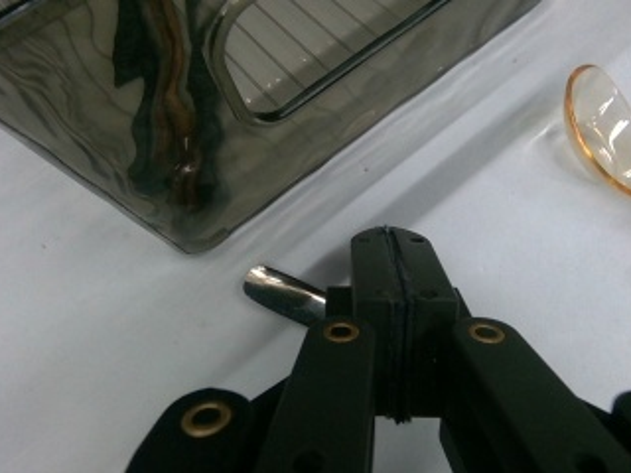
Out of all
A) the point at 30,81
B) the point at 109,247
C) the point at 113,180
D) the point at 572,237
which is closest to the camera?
the point at 30,81

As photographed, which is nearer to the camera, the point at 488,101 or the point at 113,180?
the point at 113,180

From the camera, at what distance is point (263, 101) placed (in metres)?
0.141

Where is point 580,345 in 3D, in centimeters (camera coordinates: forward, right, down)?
(10.0, 6.5, 2.7)

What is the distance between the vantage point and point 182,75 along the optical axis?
0.248 ft

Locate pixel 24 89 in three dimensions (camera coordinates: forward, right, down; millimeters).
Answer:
(62, -40, -20)

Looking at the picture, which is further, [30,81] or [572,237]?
[572,237]

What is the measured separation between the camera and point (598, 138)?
11.8cm

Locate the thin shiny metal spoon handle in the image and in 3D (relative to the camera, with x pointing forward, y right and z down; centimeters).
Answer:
(284, 292), at (11.8, -0.8, 1.5)

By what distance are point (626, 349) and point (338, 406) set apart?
8.5 cm

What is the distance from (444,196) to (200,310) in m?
0.076

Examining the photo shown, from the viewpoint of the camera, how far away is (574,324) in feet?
0.334

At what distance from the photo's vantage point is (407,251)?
8.9cm

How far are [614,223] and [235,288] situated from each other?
0.105 meters

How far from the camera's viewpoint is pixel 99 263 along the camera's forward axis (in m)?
0.133

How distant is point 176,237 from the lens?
11.4 cm

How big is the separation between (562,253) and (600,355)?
0.088 ft

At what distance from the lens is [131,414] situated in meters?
0.115
